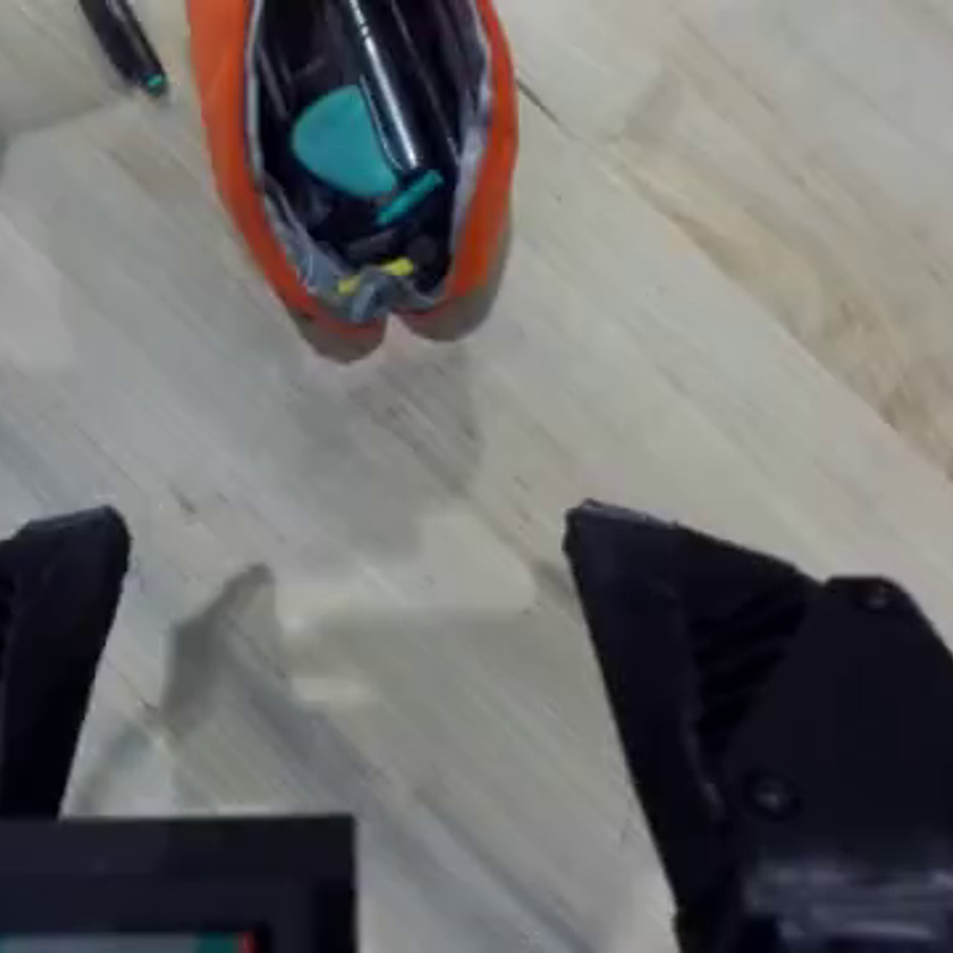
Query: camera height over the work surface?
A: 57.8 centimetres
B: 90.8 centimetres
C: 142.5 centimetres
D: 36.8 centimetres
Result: D
